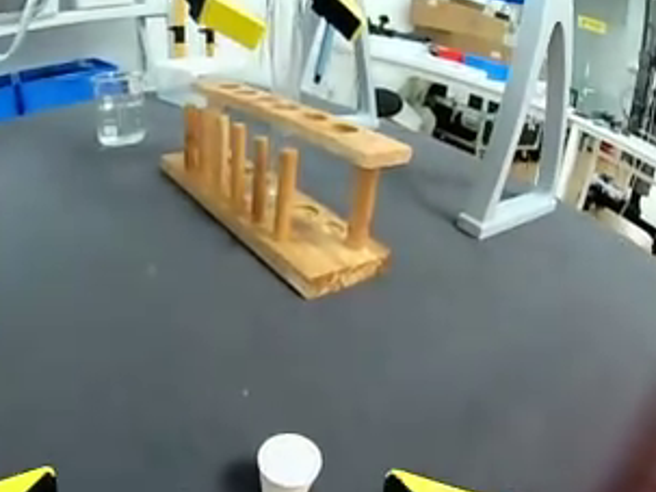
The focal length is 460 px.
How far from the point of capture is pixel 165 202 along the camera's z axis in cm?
35.9

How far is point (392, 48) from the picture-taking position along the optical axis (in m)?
2.290

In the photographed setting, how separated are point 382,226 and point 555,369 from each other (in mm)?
175

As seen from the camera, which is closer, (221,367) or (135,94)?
(221,367)

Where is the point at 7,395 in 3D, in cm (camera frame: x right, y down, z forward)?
(-14.7, 6.7, 16.6)

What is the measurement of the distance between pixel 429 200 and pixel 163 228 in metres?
0.241

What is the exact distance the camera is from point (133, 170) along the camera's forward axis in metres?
0.421

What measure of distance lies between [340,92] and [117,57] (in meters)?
1.565

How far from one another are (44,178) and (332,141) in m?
0.311

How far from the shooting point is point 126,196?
14.36 inches

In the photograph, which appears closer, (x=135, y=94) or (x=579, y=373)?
(x=579, y=373)

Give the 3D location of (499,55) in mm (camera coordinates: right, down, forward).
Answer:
(1302, -1401, 2989)

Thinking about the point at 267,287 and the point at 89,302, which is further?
the point at 267,287

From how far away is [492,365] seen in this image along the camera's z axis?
23.5 cm

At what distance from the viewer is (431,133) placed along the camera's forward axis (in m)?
3.301

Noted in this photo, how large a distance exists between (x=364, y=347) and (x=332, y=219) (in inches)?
4.61

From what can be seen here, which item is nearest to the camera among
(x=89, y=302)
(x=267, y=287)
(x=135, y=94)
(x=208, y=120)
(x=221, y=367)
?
(x=221, y=367)

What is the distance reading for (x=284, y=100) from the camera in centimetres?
32.7

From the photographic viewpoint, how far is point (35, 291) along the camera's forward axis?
23.6 cm

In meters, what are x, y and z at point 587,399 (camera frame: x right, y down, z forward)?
(0.152, 0.077, 0.219)

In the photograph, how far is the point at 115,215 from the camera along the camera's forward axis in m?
0.330

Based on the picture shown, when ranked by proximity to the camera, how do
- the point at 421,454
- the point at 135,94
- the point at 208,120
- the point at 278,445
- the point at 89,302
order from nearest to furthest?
the point at 278,445 < the point at 421,454 < the point at 89,302 < the point at 208,120 < the point at 135,94

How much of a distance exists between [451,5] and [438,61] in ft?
4.545
